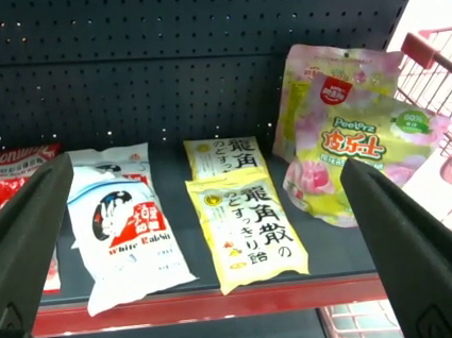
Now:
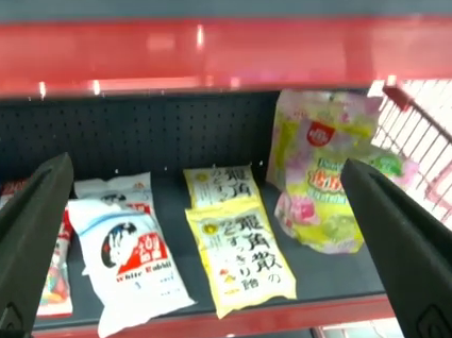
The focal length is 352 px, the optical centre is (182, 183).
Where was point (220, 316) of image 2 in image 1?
[225, 292]
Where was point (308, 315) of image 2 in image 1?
[322, 292]
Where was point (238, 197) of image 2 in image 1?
[243, 168]
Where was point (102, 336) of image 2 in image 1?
[92, 314]
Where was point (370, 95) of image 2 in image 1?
[390, 50]
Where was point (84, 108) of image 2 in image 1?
[74, 69]
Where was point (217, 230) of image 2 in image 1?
[221, 201]
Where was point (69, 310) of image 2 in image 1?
[57, 287]
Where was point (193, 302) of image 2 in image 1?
[194, 278]
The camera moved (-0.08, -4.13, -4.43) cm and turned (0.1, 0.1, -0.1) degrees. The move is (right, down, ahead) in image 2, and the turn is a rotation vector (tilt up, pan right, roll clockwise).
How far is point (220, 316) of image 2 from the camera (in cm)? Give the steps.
Same point in image 1: (225, 292)
Lens distortion: small
Without the rotation = (225, 292) rotated by (-0.1, -0.1, 0.1) degrees = (224, 293)
Shift in y = 293 - 316 = -23 px
Pixels from centre = 293 - 183 = 110 px
Depth = (focal length × move down - pixels from centre × move ahead) / shift = (352 × (-4.13) - 110 × (-4.43)) / (-23) = (-1453.76 - (-487.3)) / (-23) = -966.46 / (-23) = 42.0 cm
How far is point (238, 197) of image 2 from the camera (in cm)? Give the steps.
Same point in image 1: (243, 168)
Lens distortion: small
Without the rotation = (243, 168) rotated by (-0.1, -0.1, 0.1) degrees = (242, 169)
Shift in y = 169 - 197 = -28 px
Pixels from centre = 169 - 183 = -14 px
Depth = (focal length × move down - pixels from centre × move ahead) / shift = (352 × (-4.13) - (-14) × (-4.43)) / (-28) = (-1453.76 - 62.02) / (-28) = -1515.78 / (-28) = 54.1 cm
